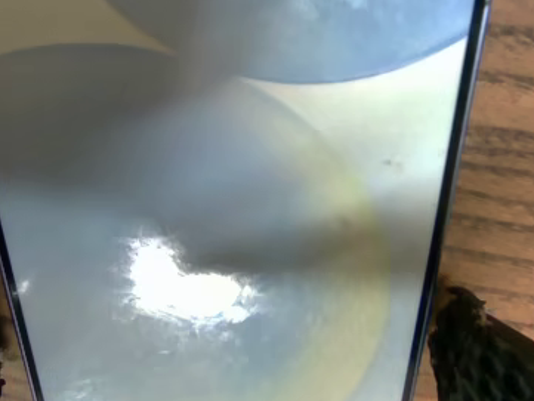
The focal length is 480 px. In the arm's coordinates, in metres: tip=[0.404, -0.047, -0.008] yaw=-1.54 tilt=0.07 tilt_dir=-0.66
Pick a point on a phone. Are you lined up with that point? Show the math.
Phone: at (216, 352)
Spot straight below the gripper: (198, 330)
Error right in the image ~ 0.003 m
Error up in the image ~ -0.004 m
Image right, in the arm's axes = (cos(yaw), sin(yaw)) = (cos(-1.54), sin(-1.54)) = (0.031, -1.000)
Image up, in the arm's axes = (-sin(yaw), cos(yaw)) = (1.000, 0.031)
Move = error right * image right + error up * image up = 0.003 * (0.031, -1.000) + (-0.004) * (1.000, 0.031) = (-0.004, -0.003) m
New position = tip + move = (0.404, -0.047) + (-0.004, -0.003) = (0.400, -0.050) m
Distance to move = sqrt((-0.004)**2 + (-0.003)**2) = 0.005 m
Lined up (within 0.02 m)? 0.005 < 0.02, so yes
